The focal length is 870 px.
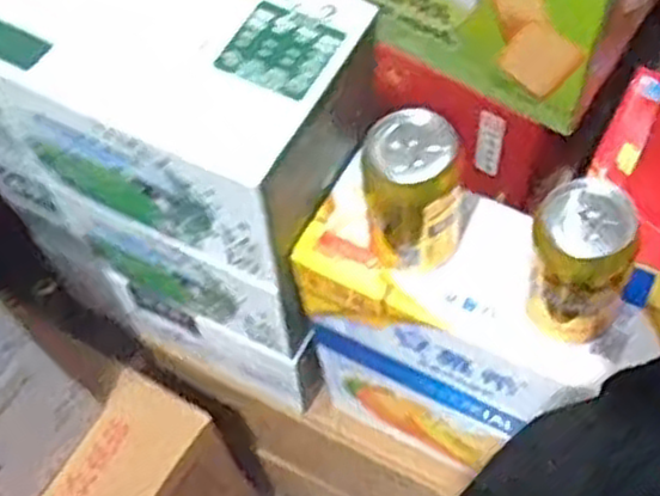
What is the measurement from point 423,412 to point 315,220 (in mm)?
229

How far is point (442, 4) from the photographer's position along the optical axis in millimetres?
874

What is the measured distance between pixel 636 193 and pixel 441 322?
514 mm

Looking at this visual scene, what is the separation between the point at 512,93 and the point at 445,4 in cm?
12.0

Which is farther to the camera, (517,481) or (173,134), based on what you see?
(173,134)

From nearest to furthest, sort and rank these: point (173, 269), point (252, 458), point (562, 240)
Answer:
point (562, 240)
point (173, 269)
point (252, 458)

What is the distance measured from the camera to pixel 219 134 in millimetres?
551

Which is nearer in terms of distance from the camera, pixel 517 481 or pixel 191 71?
pixel 517 481

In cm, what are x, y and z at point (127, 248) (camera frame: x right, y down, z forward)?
(-16.7, 0.0, 74.6)

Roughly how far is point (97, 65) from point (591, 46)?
46.1cm

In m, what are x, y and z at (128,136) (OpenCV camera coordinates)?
(-0.124, -0.069, 0.555)

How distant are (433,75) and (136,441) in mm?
510

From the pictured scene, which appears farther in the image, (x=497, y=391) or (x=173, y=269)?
(x=173, y=269)

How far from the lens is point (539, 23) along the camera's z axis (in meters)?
0.817

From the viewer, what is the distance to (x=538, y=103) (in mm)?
898

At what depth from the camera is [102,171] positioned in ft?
2.038

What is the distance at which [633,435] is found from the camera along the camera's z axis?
0.286m

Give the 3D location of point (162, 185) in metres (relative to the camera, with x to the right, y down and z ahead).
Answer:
(-0.111, -0.041, 0.596)

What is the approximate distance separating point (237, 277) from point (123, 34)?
0.644ft

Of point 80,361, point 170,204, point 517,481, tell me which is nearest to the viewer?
point 517,481

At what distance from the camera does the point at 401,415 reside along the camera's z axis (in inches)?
31.61

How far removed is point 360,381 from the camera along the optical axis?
79.4 centimetres

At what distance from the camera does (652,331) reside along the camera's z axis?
0.573 m
